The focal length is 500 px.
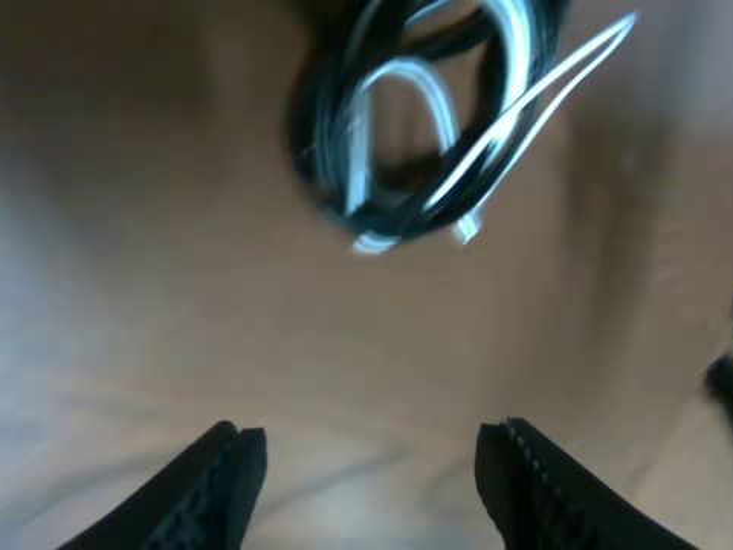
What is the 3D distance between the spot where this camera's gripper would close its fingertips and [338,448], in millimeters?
156

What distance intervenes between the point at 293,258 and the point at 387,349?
77 mm

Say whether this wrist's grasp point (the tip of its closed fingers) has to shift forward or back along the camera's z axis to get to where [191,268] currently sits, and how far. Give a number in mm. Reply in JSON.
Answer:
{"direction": "forward", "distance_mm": 67}

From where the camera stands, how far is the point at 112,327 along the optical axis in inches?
5.99

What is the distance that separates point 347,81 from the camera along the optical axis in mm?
173

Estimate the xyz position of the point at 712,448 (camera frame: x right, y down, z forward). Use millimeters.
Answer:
(498, 250, 703)

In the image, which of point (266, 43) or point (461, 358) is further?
point (461, 358)

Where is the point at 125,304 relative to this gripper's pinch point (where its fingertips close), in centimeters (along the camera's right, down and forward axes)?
(-7.4, -2.5, 5.7)

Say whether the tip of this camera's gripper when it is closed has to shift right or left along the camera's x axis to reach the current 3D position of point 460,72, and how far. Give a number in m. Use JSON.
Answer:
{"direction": "right", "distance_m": 0.039}

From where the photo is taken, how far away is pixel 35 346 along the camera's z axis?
14.0 centimetres

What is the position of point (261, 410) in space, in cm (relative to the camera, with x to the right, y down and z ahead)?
(-4.3, 5.5, 20.3)

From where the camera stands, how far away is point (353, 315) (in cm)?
21.7

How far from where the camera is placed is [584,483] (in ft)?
0.211

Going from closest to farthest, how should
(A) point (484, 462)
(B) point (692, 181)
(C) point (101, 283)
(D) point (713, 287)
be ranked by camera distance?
1. (A) point (484, 462)
2. (C) point (101, 283)
3. (B) point (692, 181)
4. (D) point (713, 287)

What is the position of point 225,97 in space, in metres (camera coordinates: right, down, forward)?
(-0.042, -0.053, 0.149)

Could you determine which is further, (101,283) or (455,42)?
(455,42)

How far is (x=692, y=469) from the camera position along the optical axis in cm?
70.6

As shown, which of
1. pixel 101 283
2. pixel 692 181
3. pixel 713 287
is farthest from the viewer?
pixel 713 287

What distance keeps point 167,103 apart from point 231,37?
27 millimetres

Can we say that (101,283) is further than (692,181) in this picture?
No

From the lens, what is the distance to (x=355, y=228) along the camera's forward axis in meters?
0.199

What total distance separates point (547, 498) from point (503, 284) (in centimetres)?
22.6

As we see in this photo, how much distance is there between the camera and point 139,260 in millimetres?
150

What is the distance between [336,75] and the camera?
0.555 ft

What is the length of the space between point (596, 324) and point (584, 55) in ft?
0.695

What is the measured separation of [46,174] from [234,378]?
0.095 meters

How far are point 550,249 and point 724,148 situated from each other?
0.256 metres
